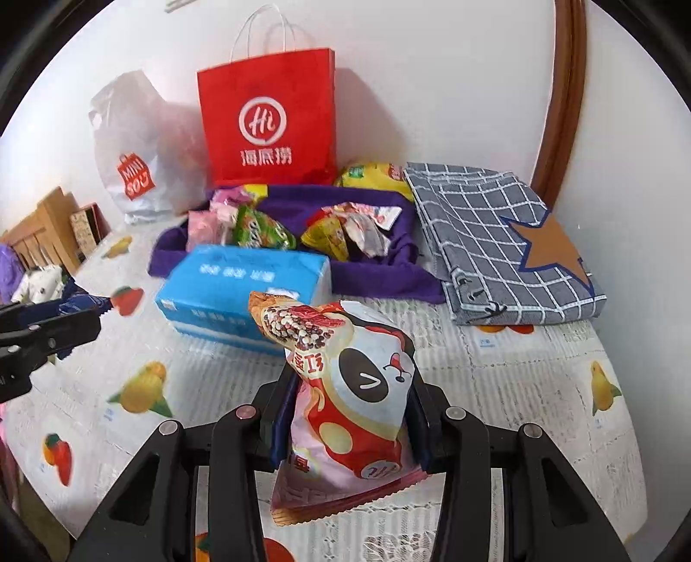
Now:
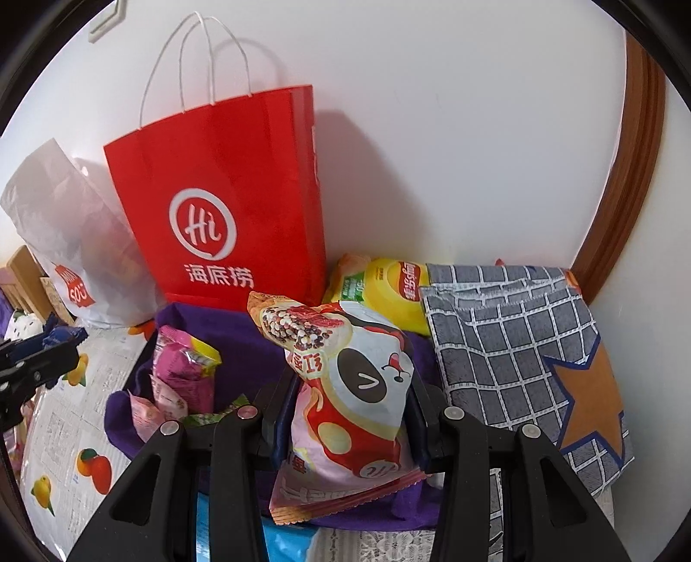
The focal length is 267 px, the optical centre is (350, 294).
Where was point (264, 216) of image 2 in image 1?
[305, 112]
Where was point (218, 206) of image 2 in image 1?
[277, 108]
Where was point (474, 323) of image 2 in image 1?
[442, 192]
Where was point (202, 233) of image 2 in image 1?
[261, 125]
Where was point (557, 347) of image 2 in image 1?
[511, 213]
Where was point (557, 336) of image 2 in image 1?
[510, 205]
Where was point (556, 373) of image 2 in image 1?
[512, 226]
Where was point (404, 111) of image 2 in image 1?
[388, 68]
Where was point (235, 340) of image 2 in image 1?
[270, 205]
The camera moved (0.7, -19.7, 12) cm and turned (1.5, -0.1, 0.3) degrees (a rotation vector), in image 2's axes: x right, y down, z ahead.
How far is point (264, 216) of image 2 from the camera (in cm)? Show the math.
In image 1: (305, 112)
Lens distortion: too large to triangulate
Depth ≈ 21.8 cm
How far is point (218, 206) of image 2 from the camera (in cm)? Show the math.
In image 1: (277, 108)
Lens distortion: too large to triangulate
Depth ≈ 21.3 cm
